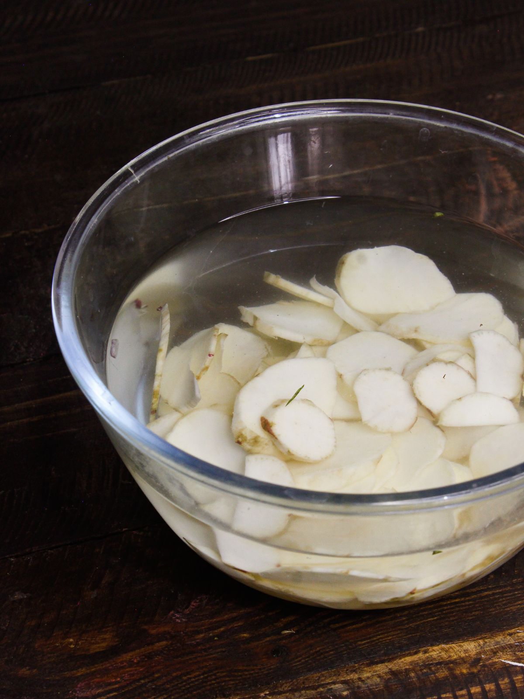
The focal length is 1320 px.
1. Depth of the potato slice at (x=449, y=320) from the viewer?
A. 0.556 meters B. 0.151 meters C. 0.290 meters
A
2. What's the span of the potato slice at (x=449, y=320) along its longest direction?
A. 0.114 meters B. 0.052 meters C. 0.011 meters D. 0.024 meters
B
